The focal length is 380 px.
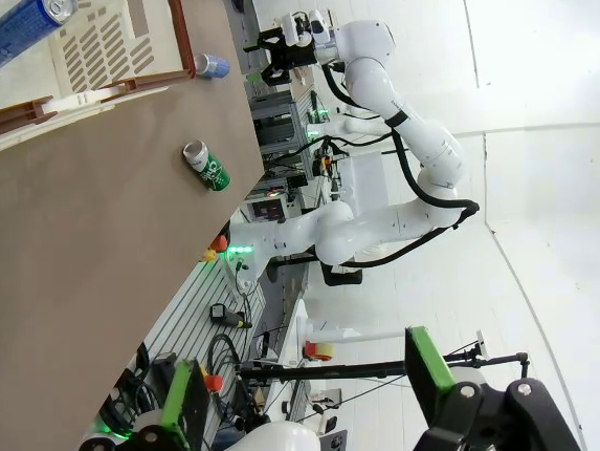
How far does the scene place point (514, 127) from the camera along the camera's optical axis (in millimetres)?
3076

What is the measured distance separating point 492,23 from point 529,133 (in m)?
1.067

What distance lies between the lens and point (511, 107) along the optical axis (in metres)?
3.005

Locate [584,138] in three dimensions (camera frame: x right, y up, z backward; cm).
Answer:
(272.3, 83.5, -283.6)

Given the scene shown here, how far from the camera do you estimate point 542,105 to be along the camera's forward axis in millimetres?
2880

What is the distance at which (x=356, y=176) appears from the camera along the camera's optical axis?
237.5 cm

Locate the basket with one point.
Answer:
(110, 50)

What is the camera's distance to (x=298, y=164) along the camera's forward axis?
79.43 inches

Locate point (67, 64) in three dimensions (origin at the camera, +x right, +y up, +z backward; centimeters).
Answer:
(-25.5, 18.1, -34.0)

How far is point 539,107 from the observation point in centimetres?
289.9

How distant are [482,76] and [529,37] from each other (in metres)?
0.603

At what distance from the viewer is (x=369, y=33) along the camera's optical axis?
2.577ft

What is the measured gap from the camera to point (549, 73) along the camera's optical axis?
271.4cm

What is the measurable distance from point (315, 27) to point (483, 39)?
2.803 m
